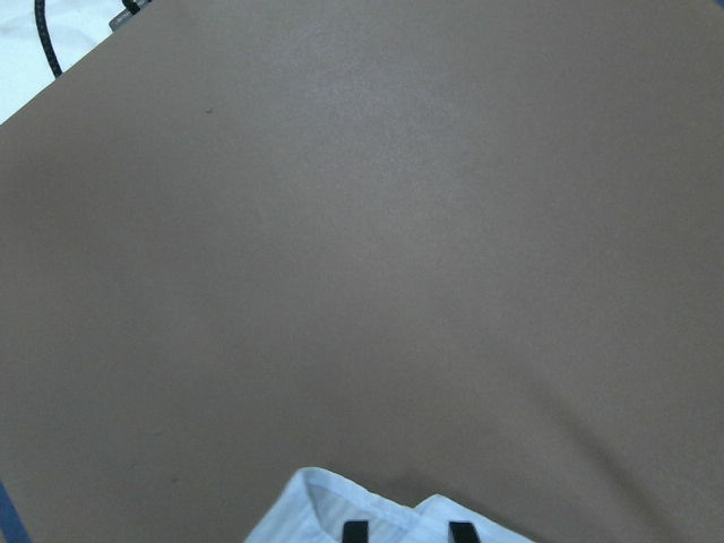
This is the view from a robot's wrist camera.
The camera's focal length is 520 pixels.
In the actual world, point (465,358) is how far from point (301,361)?
Options: 7 in | 3 in | 4 in
3 in
Could you check if point (696,252) is closer to the camera than 12 in?
Options: Yes | No
Yes
Which is nearer in depth, point (158,60) or point (465,358)?
Options: point (465,358) | point (158,60)
point (465,358)
am i right that point (588,475) is further from camera than point (266,301)
Options: No | Yes
No
camera to point (462,265) distance pls
Options: 4 in | 18 in | 9 in | 2 in
9 in
How far off is point (301,361) from whoever took this picture?
Options: 20 in | 4 in | 9 in
9 in
What distance separates point (588,475) from point (696,252)? Roughly is fine.
4 in.
What distance is there between point (462,265) and point (158,60)?
Options: 4 in | 8 in | 2 in
8 in
